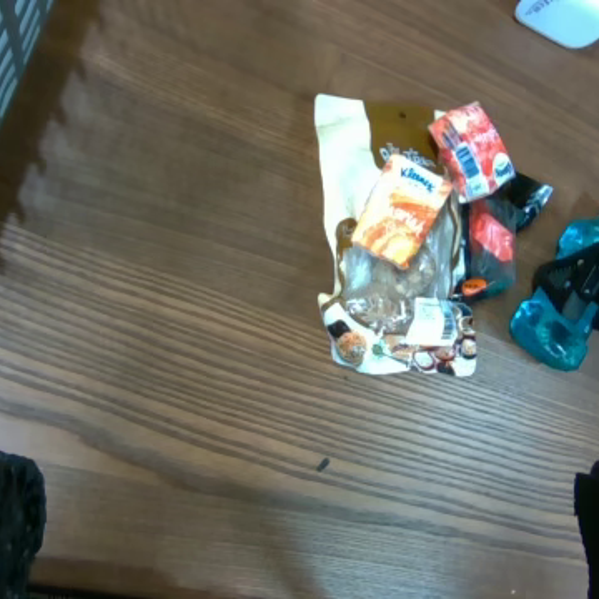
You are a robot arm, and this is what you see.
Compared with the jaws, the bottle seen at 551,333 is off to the right.
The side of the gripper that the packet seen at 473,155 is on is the right.
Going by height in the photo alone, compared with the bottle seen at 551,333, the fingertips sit lower.
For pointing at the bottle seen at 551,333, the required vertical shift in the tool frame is down.
